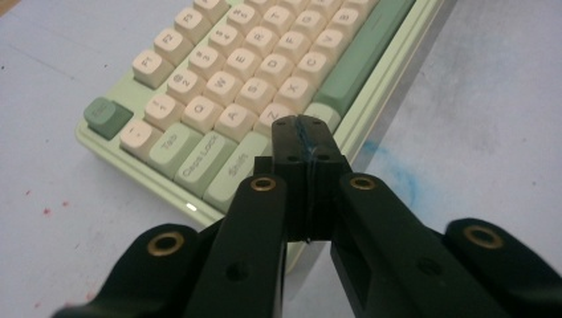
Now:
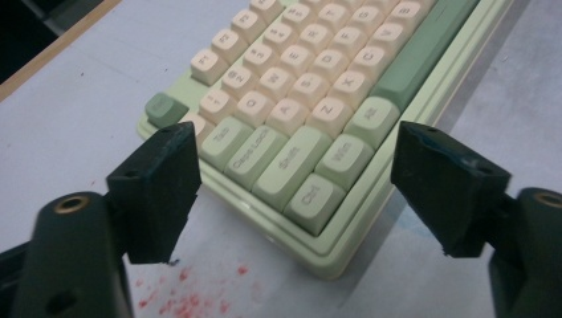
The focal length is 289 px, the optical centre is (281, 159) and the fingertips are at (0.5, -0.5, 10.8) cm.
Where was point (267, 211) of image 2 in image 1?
[216, 215]
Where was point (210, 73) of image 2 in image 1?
[153, 76]
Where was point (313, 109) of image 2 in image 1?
[260, 115]
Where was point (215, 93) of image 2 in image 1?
[160, 98]
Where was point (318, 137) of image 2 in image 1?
[266, 143]
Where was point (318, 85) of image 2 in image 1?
[265, 91]
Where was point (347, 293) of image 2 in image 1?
[297, 287]
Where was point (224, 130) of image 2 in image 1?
[172, 137]
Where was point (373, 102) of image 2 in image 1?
[315, 108]
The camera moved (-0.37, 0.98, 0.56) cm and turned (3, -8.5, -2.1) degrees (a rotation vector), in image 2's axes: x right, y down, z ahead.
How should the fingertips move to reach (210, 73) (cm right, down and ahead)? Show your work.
In image 1: (153, 76)
Lens distortion: small
Corrected for the turn = (153, 76) rotated by (-3, 8.5, 2.1) degrees = (205, 92)
Parallax in y = 92 − 73 = 19 px
Pixels from centre = 92 − 159 = -67 px
Depth = (focal length × move down − pixels from centre × move ahead) ÷ parallax = (289 × 0.98 − (-67) × 0.56) ÷ 19 = (283.22 − (-37.52)) ÷ 19 = 320.74 ÷ 19 = 16.9 cm
Right of the camera = (x − centre x) × depth ÷ focal length = (210 − 281) × 16.9 ÷ 289 = -4.2 cm
Down from the camera = (y − centre y) × depth ÷ focal length = (73 − 159) × 16.9 ÷ 289 = -5.0 cm
Offset = (right, down, depth) − fingertips = (-4.2, -5.0, 16.9) − (0.5, -0.5, 10.8) = (-4.7, -4.5, 6.1) cm
Would closing now pinch that exact spot? no
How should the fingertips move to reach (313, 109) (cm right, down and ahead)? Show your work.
In image 1: (260, 115)
Lens distortion: small
Corrected for the turn = (260, 115) rotated by (-3, 8.5, 2.1) degrees = (304, 130)
Parallax in y = 130 − 109 = 21 px
Pixels from centre = 130 − 159 = -29 px
Depth = (focal length × move down − pixels from centre × move ahead) ÷ parallax = (289 × 0.98 − (-29) × 0.56) ÷ 21 = (283.22 − (-16.24)) ÷ 21 = 299.46 ÷ 21 = 14.3 cm
Right of the camera = (x − centre x) × depth ÷ focal length = (313 − 281) × 14.3 ÷ 289 = 1.6 cm
Down from the camera = (y − centre y) × depth ÷ focal length = (109 − 159) × 14.3 ÷ 289 = -2.5 cm
Offset = (right, down, depth) − fingertips = (1.6, -2.5, 14.3) − (0.5, -0.5, 10.8) = (1.1, -2.0, 3.5) cm
Would closing now pinch that exact spot? no
